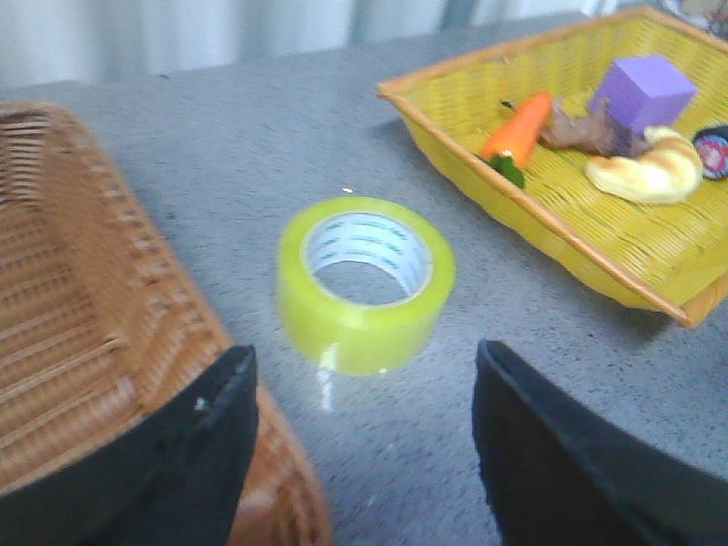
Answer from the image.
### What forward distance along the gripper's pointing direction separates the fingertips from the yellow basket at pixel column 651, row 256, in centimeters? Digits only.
31.4

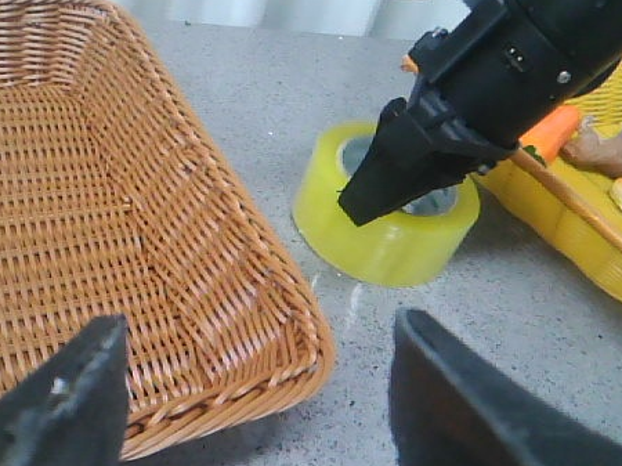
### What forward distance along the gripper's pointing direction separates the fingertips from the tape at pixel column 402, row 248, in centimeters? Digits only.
25.1

